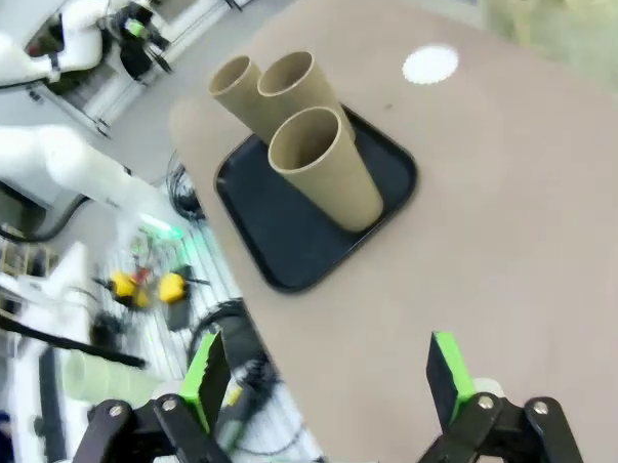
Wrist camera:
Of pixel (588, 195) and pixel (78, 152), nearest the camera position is pixel (588, 195).
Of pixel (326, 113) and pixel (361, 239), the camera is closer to pixel (326, 113).
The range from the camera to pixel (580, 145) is 37.7cm.
